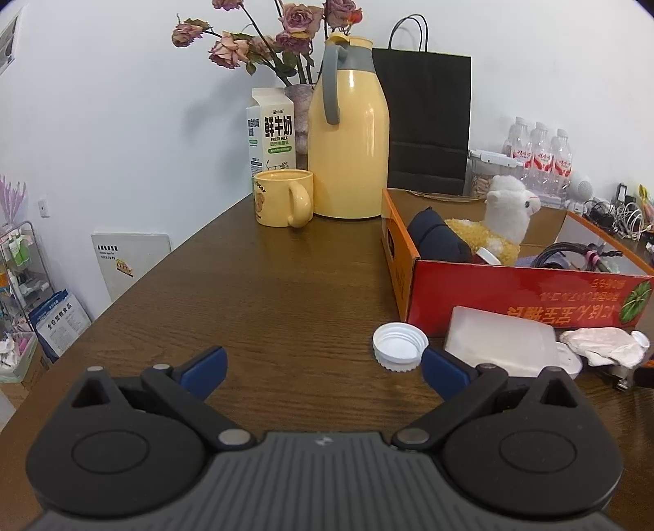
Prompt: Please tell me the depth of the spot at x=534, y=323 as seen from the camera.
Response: 0.187 m.

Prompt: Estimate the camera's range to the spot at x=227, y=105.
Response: 0.667 m.

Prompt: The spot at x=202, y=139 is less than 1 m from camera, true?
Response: Yes.

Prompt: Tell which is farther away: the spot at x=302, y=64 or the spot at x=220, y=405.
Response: The spot at x=302, y=64.

